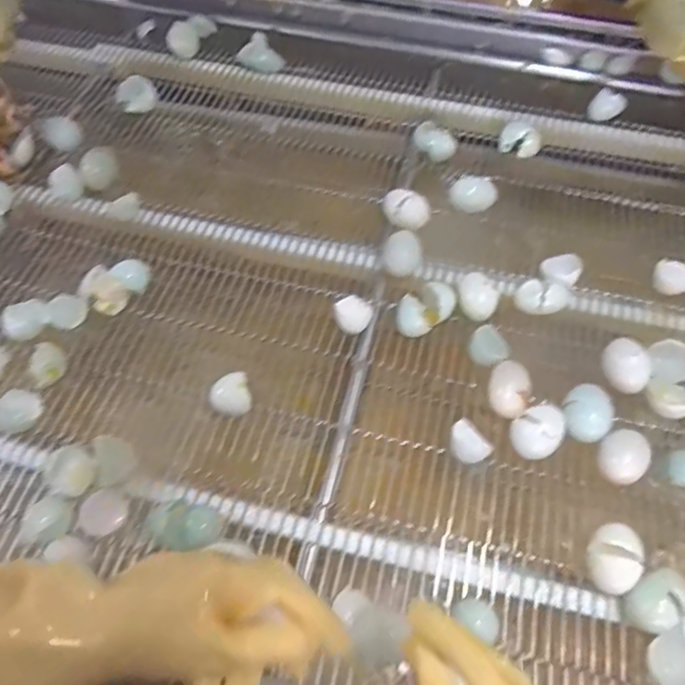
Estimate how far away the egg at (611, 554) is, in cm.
48.8
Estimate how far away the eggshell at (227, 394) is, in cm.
57.4
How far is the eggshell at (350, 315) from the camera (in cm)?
63.3
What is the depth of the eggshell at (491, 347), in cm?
60.2
